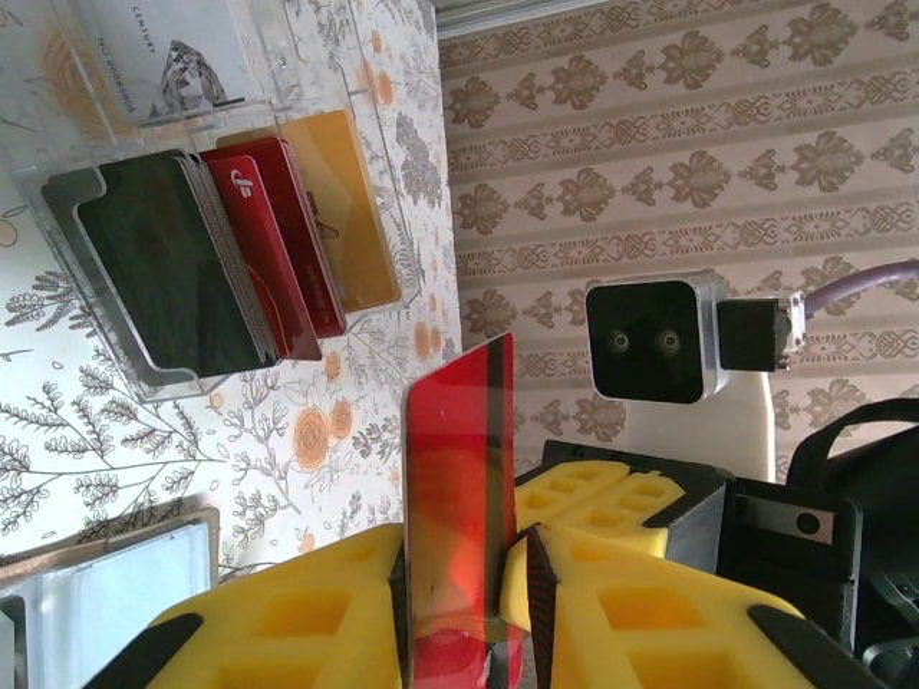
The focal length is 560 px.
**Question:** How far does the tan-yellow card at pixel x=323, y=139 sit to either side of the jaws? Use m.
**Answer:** 0.061 metres left

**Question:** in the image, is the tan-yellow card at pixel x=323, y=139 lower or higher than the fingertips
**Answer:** higher

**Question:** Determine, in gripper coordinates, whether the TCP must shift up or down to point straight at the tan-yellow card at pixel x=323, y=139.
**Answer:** up

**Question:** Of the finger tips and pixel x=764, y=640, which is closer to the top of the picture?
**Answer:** the finger tips

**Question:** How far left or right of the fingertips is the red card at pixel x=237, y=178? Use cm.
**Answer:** 8.7 centimetres left

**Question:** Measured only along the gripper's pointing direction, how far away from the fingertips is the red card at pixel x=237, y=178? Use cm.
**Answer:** 14.5 centimetres

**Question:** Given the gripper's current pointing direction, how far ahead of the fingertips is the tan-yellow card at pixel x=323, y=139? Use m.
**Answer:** 0.175 metres

